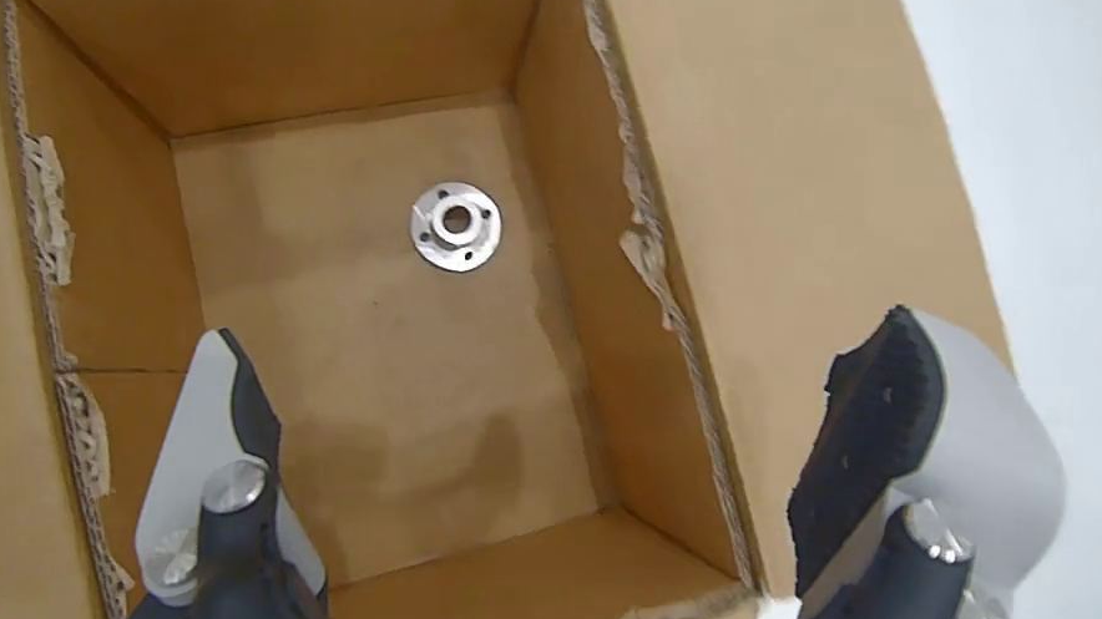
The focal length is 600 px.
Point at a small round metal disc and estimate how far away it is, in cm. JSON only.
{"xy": [455, 223], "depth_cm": 37.9}
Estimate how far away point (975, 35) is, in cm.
132.7
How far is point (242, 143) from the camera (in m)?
0.36
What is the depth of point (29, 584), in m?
0.19
